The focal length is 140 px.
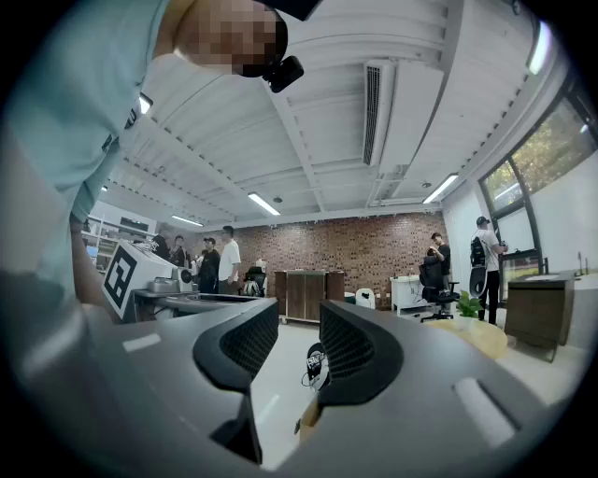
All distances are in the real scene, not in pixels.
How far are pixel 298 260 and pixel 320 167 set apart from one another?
2506 millimetres

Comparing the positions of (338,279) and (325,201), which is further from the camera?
(325,201)

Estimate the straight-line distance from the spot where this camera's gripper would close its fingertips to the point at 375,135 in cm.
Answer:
200.0

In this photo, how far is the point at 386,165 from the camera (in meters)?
1.821

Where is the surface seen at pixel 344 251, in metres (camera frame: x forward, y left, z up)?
(3.610, -1.234, -0.429)

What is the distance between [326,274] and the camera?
244.5 cm

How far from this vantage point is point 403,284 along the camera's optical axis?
2.616m

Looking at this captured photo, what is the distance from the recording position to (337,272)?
239.1cm

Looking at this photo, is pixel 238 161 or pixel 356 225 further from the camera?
pixel 356 225

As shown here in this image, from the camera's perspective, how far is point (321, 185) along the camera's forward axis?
10.097ft

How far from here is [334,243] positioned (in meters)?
3.749

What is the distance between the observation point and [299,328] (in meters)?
2.300

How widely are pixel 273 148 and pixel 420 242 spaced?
4.056 m

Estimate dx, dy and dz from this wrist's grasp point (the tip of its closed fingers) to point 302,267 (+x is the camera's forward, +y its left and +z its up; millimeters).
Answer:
(3764, -137, -842)

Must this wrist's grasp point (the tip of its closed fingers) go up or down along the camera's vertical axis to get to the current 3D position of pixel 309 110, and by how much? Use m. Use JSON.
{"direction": "up", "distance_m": 1.655}

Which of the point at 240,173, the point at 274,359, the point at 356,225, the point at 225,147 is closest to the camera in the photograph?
the point at 274,359

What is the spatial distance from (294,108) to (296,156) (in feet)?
2.937

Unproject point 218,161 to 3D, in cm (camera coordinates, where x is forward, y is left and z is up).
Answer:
(229.2, 150.5, 141.3)

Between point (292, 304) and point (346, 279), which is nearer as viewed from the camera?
point (292, 304)

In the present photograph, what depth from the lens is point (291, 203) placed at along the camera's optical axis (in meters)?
3.982

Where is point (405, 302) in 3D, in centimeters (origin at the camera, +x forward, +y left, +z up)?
(249.0, -235.8, -146.6)

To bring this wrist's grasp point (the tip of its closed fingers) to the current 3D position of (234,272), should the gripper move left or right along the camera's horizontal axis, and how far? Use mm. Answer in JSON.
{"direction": "left", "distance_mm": 1047}

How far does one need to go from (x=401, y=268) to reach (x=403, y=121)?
3.193 meters

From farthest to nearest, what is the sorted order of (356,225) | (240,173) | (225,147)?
(356,225)
(240,173)
(225,147)

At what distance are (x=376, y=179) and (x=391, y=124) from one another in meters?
1.236

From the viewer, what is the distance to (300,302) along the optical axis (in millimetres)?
2478

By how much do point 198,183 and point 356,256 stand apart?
14.140ft
